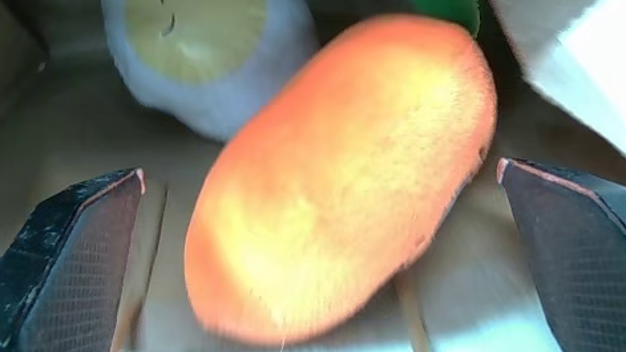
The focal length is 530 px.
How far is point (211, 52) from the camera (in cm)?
15.5
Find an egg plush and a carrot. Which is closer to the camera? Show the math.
Egg plush: at (208, 23), depth ~ 15.8 cm
Carrot: at (335, 186), depth ~ 10.5 cm
Comparison: 10.5 < 15.8
Answer: carrot
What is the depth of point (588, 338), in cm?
7.5
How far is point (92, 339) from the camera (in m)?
0.076
